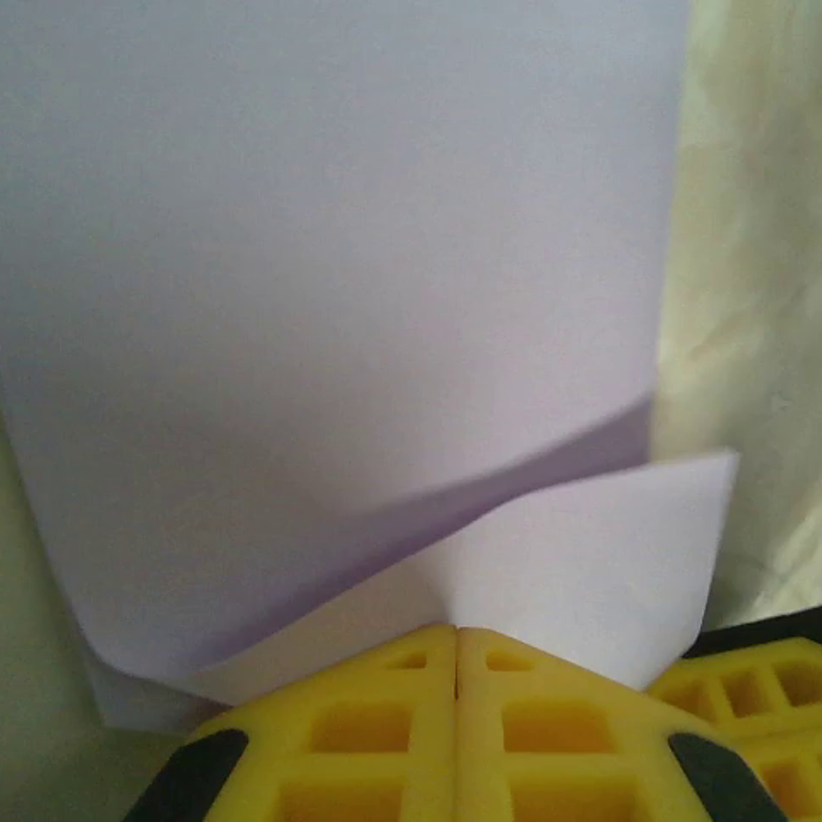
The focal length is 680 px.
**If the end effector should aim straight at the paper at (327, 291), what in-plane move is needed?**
left: 1.4 cm / up: 5.3 cm

